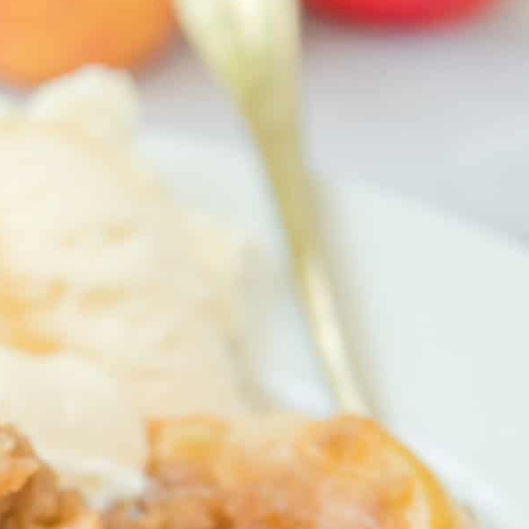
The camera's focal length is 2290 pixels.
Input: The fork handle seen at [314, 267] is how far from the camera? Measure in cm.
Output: 32
